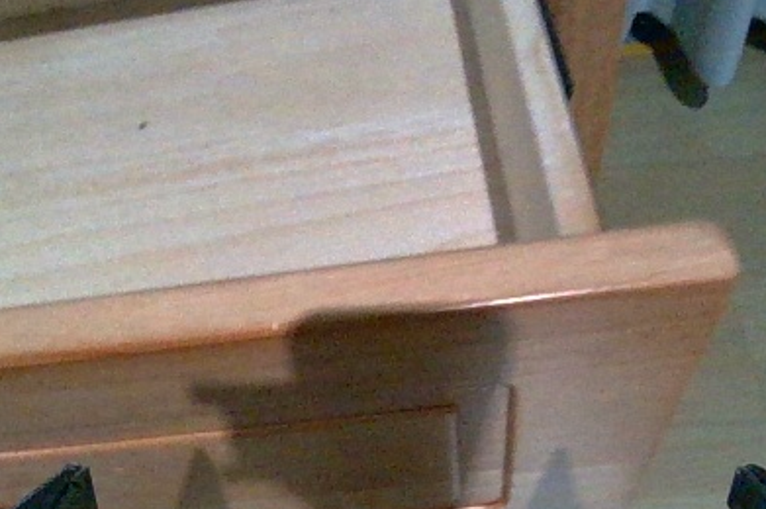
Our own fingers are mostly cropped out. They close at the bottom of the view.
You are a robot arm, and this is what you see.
Which way must you shift to be aligned with the drawer seen at (132, 163): left or right?
=> left
How far ahead along the tool axis is the drawer seen at (132, 163) from the TCP? I need it in metres. No need to be exact.
=> about 0.25 meters
